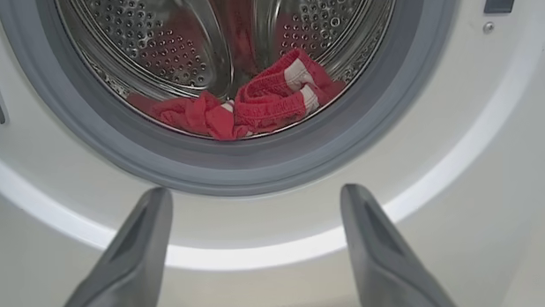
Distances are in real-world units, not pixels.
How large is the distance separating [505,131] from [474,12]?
10.4 cm

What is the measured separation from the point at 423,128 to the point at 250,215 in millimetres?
172

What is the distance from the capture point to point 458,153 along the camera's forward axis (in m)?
0.381

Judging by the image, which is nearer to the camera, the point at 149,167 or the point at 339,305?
the point at 149,167

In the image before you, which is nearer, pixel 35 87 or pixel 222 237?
pixel 35 87

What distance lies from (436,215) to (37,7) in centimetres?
37.1

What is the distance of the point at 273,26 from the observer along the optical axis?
0.628 m

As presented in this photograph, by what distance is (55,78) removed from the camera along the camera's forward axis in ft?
1.017

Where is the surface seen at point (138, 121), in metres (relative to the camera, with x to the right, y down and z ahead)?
(-0.120, -0.028, 0.380)

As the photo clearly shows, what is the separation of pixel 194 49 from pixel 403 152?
390 millimetres

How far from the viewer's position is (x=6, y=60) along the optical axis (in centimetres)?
30.0

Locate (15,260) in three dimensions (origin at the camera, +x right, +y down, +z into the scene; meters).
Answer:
(-0.229, 0.096, 0.368)

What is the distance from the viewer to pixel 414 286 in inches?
2.87

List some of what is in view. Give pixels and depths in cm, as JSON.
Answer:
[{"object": "white washing machine", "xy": [532, 104], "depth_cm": 35.2}]

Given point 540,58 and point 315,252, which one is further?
point 315,252

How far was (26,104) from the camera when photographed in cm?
31.8

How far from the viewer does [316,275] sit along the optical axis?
426 millimetres

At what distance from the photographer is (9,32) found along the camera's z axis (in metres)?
0.288
